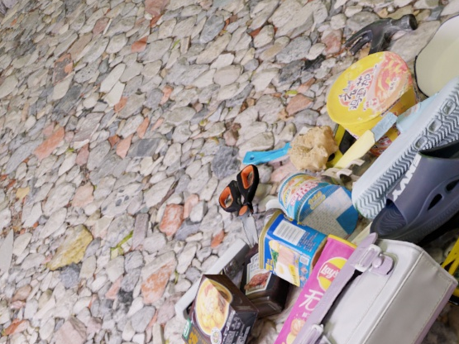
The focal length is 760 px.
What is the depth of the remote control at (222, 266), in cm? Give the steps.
Edges: (251, 247), (181, 319)
Physical size across the view ~ 15.4 cm
Size in pixels = sqrt((251 - 181)**2 + (319 - 247)**2) = 100 px
Depth = focal length * physical size / size in pixels = 760 * 15.4 / 100 = 117.0 cm
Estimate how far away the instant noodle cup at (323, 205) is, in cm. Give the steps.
Edges: (278, 188), (359, 219)
Physical size across the view ~ 12.9 cm
Size in pixels = sqrt((359 - 278)**2 + (219 - 188)**2) = 87 px
Depth = focal length * physical size / size in pixels = 760 * 12.9 / 87 = 112.7 cm
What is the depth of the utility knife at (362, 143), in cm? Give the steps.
Edges: (333, 174), (394, 113)
Physical size across the view ~ 12.6 cm
Size in pixels = sqrt((394 - 333)**2 + (174 - 113)**2) = 86 px
Depth = focal length * physical size / size in pixels = 760 * 12.6 / 86 = 111.3 cm
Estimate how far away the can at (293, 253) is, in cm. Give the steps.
Edges: (259, 234), (314, 262)
Physical size across the view ~ 8.7 cm
Size in pixels = sqrt((314 - 259)**2 + (262 - 234)**2) = 62 px
Depth = focal length * physical size / size in pixels = 760 * 8.7 / 62 = 106.6 cm
